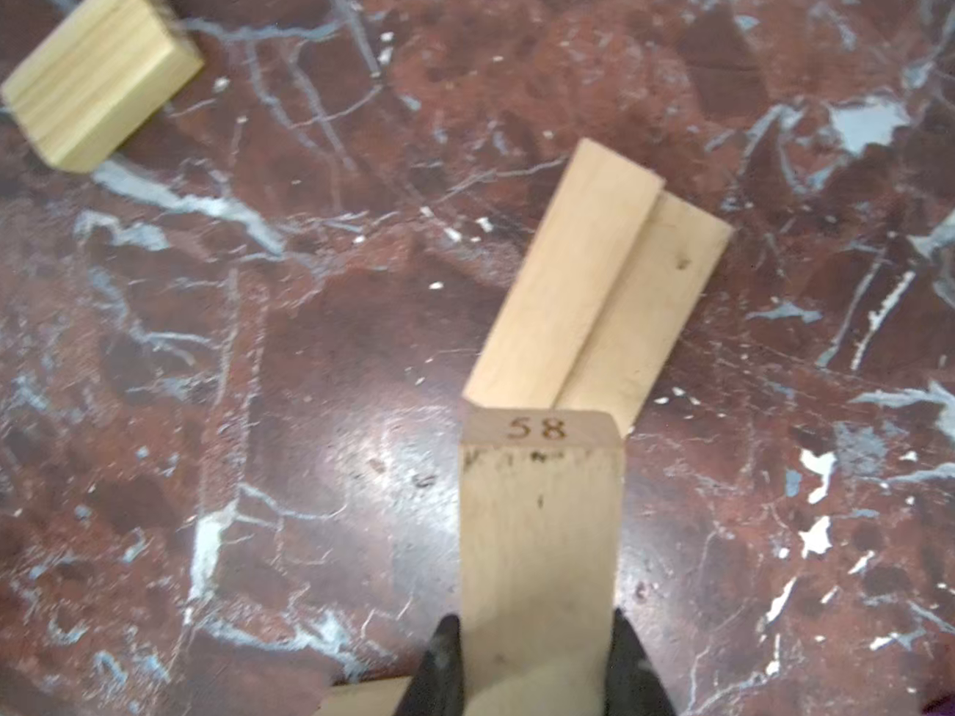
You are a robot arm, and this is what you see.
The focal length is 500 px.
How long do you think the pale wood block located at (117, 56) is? The length of the pale wood block located at (117, 56) is about 6.4 cm.
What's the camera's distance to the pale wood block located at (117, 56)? The scene depth at the pale wood block located at (117, 56) is 16.1 cm.
